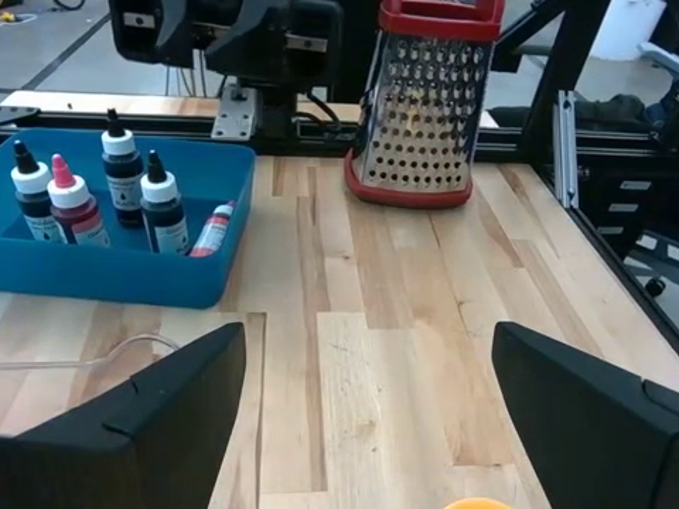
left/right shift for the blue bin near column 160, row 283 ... 6in left.
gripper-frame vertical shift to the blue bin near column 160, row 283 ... 4in down.
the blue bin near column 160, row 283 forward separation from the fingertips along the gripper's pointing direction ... 10in.
